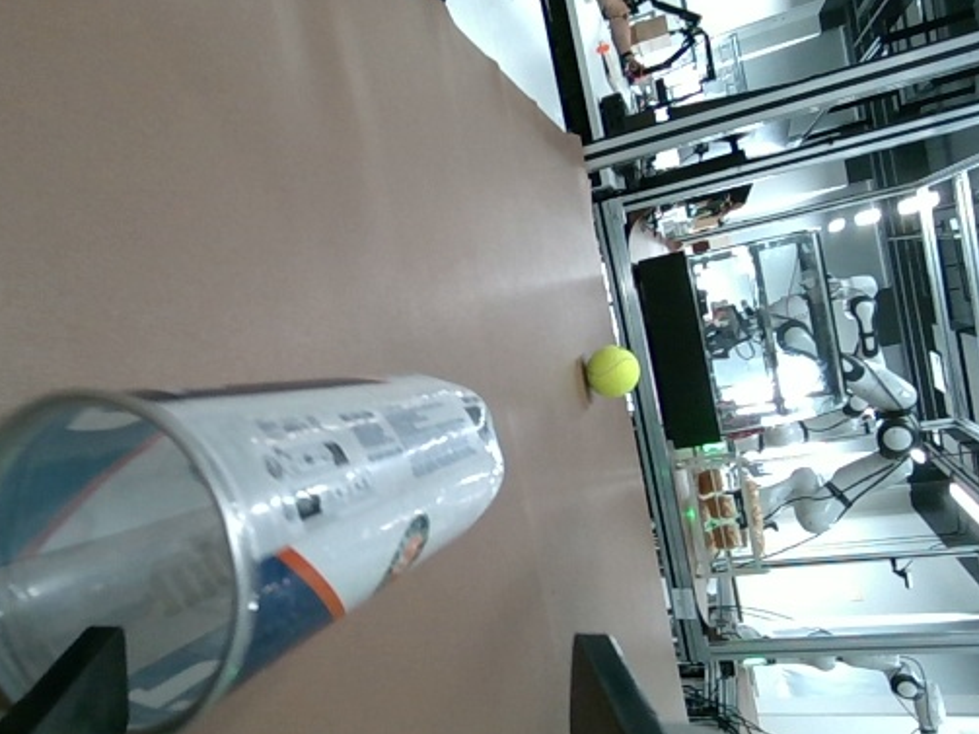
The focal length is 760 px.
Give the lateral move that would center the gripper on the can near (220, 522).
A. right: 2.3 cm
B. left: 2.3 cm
B
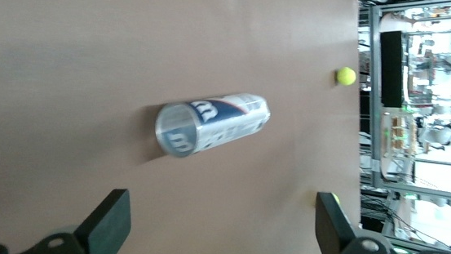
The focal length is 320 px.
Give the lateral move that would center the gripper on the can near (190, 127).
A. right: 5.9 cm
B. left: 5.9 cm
B
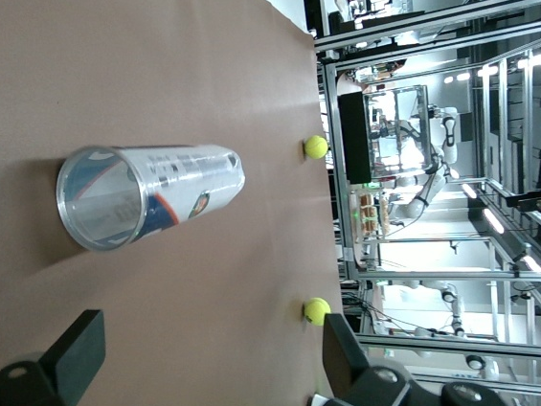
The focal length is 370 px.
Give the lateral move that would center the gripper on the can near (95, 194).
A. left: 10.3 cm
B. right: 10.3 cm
A
